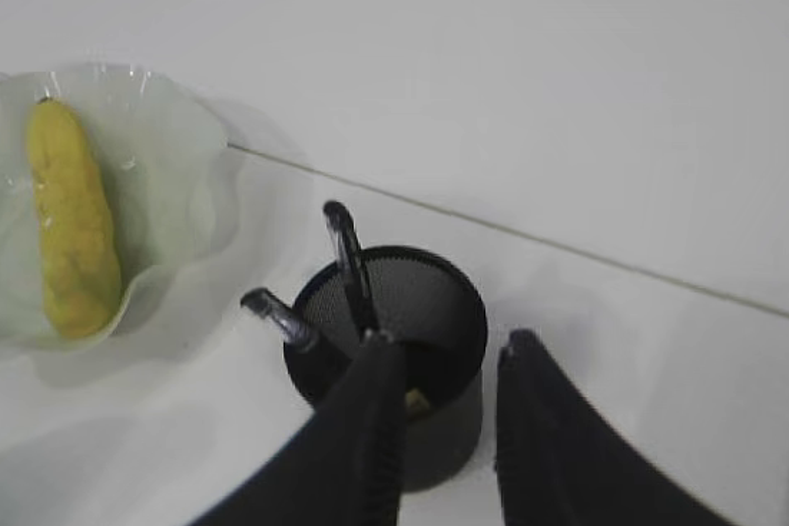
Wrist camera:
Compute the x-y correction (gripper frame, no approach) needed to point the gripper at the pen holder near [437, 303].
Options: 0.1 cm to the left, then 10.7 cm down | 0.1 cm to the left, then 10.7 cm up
0.1 cm to the left, then 10.7 cm down
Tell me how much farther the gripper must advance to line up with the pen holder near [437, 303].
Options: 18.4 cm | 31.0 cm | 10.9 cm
18.4 cm
